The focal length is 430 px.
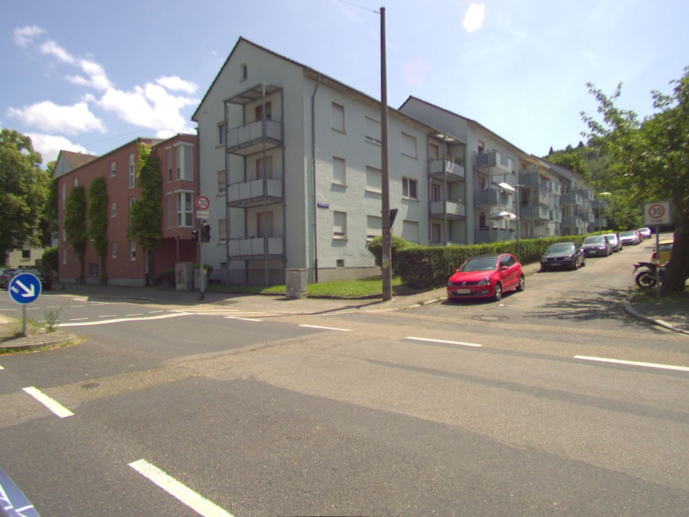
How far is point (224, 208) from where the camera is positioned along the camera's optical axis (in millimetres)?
24366

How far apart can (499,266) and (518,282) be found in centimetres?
169

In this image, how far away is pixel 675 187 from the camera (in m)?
12.2

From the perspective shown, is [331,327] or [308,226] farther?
[308,226]

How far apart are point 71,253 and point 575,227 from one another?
52.6 m

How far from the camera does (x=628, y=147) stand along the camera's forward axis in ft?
45.2

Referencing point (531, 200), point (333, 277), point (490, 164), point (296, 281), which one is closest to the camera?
point (296, 281)

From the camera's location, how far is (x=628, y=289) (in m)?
15.6

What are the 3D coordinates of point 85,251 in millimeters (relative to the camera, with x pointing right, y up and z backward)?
(-20321, 553, -32971)

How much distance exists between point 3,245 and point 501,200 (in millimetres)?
52039

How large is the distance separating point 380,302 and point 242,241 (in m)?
10.7

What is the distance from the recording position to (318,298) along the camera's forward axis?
16557mm

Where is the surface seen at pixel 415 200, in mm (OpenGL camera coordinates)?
(4741, 3760, -28864)

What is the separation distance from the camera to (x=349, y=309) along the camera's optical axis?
14.3 meters

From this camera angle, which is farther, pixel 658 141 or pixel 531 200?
pixel 531 200

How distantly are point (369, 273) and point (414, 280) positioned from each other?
7.92m

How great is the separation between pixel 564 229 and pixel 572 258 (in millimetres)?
33660

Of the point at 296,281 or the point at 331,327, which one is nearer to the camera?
the point at 331,327

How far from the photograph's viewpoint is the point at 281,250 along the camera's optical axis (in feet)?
68.6

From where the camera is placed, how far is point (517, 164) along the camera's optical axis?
40612 mm

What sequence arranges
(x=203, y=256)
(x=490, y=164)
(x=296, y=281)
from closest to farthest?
(x=296, y=281) → (x=203, y=256) → (x=490, y=164)

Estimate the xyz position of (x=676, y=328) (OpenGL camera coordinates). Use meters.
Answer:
(6.92, -1.41, -9.20)

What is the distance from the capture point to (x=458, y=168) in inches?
1221
